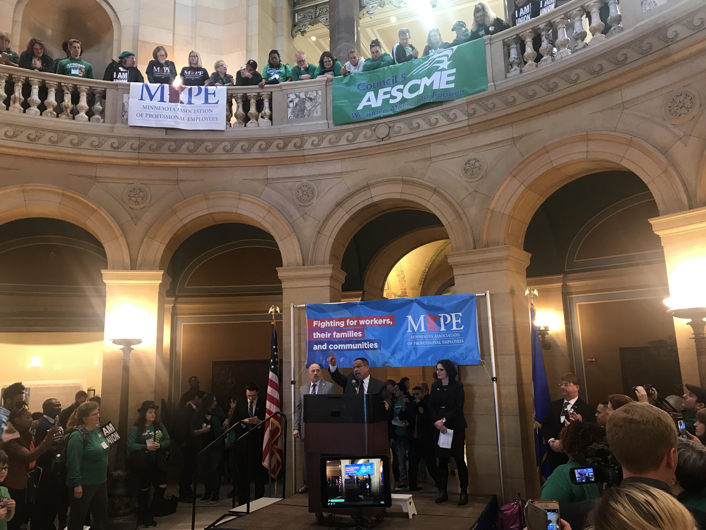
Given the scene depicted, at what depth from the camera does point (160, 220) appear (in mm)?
9414

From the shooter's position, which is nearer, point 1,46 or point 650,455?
point 650,455

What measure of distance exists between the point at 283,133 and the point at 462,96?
9.95ft

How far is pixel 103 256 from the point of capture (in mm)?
11711

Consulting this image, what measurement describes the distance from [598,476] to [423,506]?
15.9 ft

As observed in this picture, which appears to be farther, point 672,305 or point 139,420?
point 139,420

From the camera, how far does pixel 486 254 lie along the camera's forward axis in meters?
8.05

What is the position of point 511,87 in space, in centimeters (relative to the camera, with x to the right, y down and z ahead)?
(226, -253, 802)

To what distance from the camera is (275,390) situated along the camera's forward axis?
8641 mm

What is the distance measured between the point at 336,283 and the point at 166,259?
2991mm

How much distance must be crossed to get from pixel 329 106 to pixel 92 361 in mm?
7098

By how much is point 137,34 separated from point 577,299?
11.2 meters

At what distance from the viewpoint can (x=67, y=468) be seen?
584 centimetres

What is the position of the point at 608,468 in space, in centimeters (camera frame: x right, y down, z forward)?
(103, 82, 227)

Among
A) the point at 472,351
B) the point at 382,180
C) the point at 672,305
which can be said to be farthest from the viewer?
the point at 382,180

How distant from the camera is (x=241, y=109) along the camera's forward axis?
9758 millimetres

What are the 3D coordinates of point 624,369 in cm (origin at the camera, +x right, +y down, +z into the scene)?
(495, 190, 1025)

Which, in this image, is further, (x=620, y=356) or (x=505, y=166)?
(x=620, y=356)

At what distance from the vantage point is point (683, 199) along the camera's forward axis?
6.49 meters

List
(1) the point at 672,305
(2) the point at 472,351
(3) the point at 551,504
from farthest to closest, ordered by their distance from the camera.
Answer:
(2) the point at 472,351 > (1) the point at 672,305 > (3) the point at 551,504

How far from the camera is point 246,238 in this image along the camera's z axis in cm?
1235

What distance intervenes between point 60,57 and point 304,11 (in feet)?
20.2

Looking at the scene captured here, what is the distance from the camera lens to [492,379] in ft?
24.7
